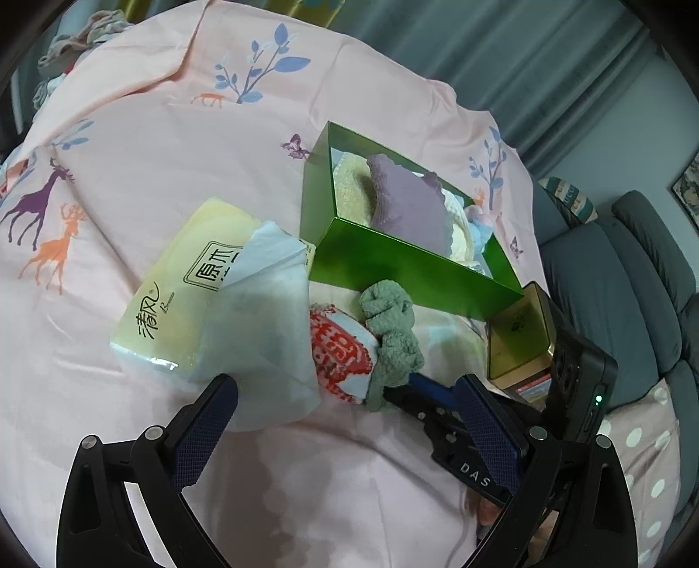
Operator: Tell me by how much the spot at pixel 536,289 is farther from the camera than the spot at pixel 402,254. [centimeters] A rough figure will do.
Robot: 7 centimetres
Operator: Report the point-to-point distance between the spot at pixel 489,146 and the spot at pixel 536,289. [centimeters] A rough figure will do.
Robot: 47 centimetres
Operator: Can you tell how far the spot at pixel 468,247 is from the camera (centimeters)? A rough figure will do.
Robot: 31 centimetres
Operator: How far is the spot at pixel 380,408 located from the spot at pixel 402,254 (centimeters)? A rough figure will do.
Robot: 12 centimetres
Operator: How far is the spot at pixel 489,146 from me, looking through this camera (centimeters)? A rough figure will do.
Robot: 53 centimetres
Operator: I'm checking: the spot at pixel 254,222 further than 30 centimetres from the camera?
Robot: nope
